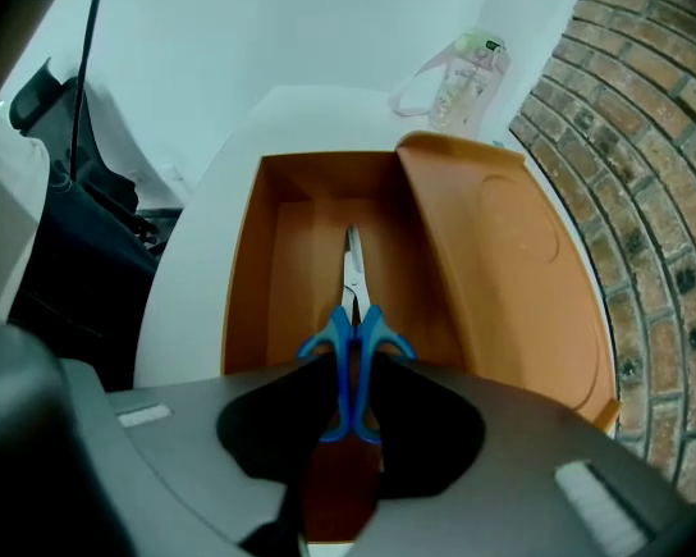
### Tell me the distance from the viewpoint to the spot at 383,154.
about 0.131 meters

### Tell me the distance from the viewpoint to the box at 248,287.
about 0.112 meters

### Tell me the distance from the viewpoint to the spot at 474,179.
about 0.120 meters

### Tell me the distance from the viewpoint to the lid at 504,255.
about 0.099 meters

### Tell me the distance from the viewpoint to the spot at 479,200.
about 0.113 meters

